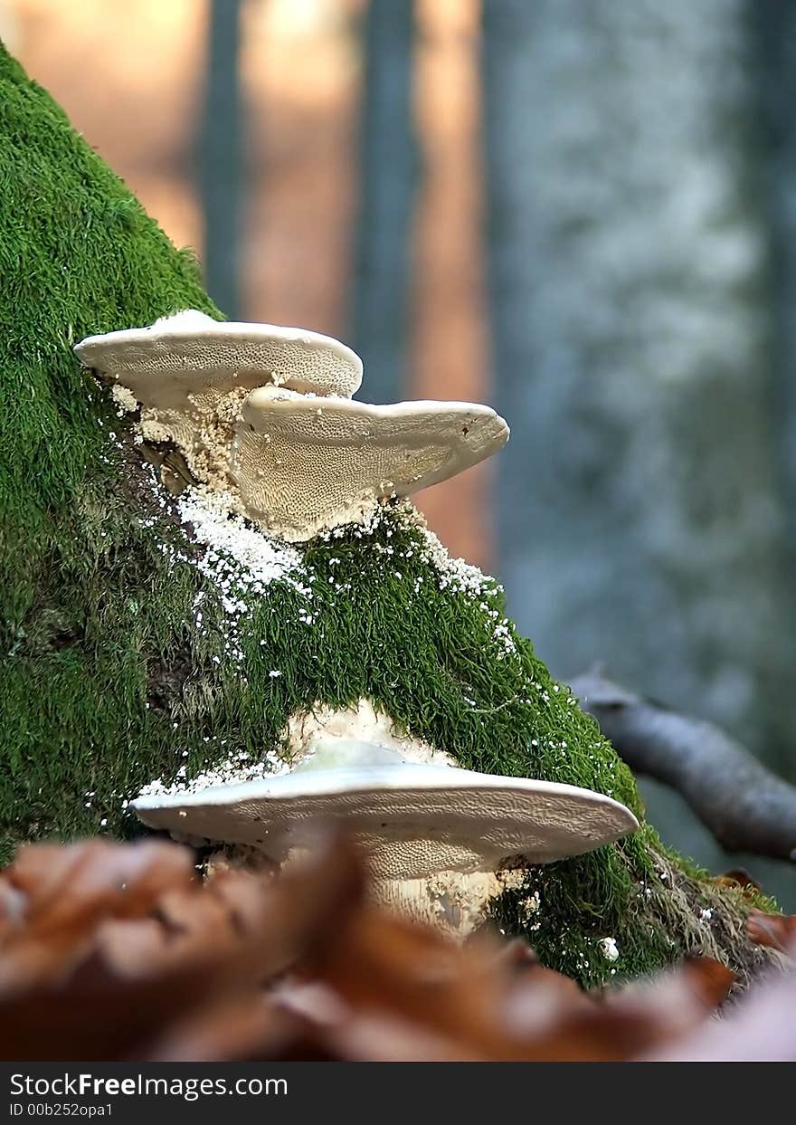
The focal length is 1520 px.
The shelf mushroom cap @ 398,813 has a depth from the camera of 41.2cm.
